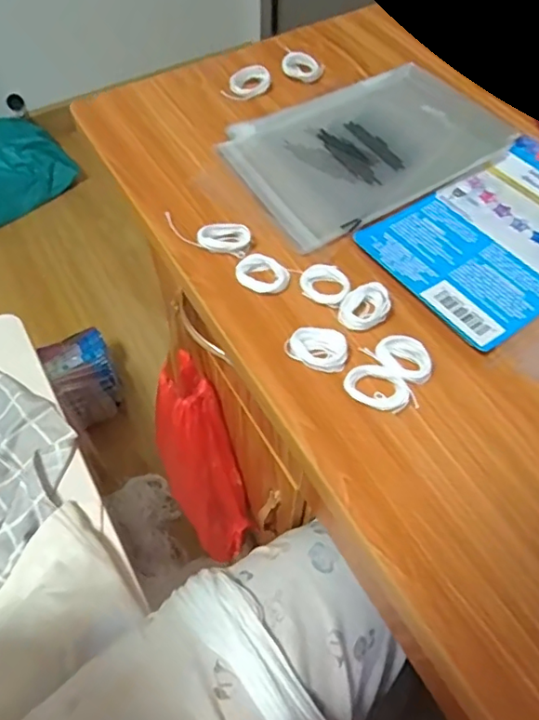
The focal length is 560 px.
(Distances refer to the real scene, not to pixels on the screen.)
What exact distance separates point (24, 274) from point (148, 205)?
1083 mm

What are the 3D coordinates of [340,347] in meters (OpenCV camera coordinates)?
(0.041, -0.007, 0.323)

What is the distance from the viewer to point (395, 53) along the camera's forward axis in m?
0.50

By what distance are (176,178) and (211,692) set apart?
380mm

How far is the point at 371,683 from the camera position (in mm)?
487

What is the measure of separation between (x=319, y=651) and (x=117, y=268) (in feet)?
3.48

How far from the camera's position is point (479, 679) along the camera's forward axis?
244mm

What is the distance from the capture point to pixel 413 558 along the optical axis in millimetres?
271

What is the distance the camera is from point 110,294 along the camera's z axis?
50.65 inches

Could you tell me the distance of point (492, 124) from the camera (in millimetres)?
444

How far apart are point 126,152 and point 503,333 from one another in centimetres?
30.9

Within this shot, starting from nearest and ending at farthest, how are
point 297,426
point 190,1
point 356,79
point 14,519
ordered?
1. point 297,426
2. point 356,79
3. point 14,519
4. point 190,1

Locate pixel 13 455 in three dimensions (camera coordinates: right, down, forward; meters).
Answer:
(-0.307, 0.114, 0.666)

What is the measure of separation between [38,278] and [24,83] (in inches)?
28.96

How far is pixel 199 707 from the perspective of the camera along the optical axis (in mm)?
401

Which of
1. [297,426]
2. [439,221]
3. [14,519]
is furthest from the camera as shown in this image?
[14,519]

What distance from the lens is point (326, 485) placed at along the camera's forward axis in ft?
0.96

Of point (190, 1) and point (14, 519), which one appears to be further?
point (190, 1)

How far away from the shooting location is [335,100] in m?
0.46

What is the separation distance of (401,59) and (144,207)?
0.28 m

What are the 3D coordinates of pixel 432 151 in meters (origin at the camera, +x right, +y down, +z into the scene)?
(0.125, -0.160, 0.427)

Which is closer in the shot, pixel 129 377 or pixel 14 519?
pixel 14 519

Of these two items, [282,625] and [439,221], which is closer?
[439,221]
